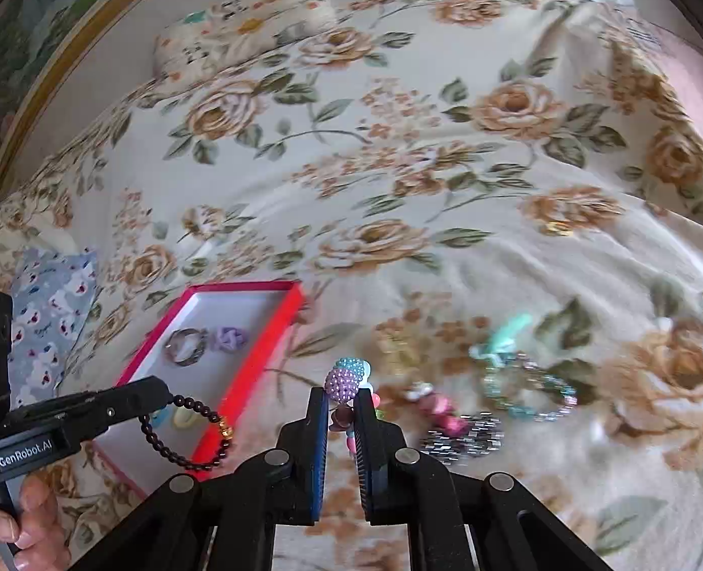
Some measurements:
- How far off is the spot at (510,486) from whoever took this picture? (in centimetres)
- 5.5cm
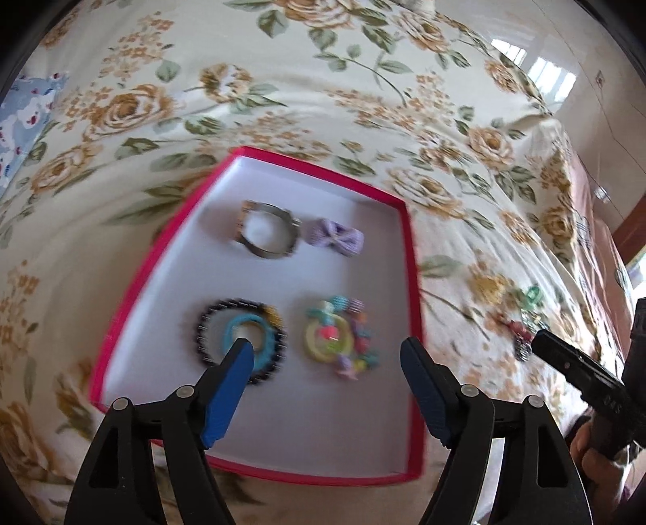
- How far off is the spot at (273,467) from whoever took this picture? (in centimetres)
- 13.1cm
